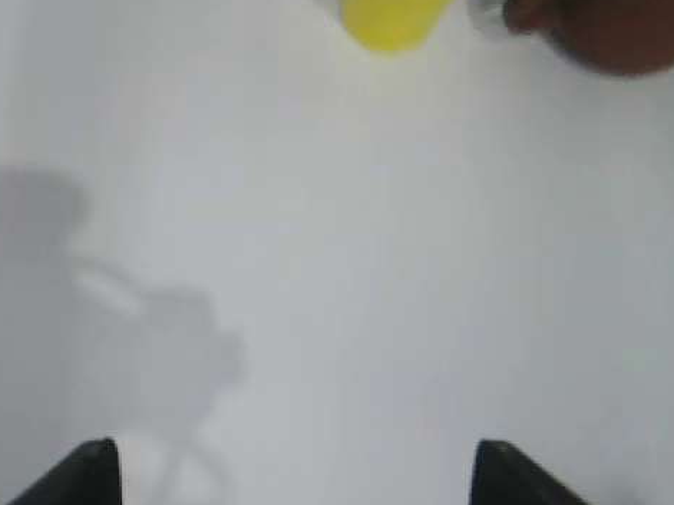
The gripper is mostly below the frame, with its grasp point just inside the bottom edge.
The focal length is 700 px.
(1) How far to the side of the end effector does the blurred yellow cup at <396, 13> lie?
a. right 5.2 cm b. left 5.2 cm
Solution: a.
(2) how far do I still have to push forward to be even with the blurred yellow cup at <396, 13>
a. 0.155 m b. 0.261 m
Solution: b.
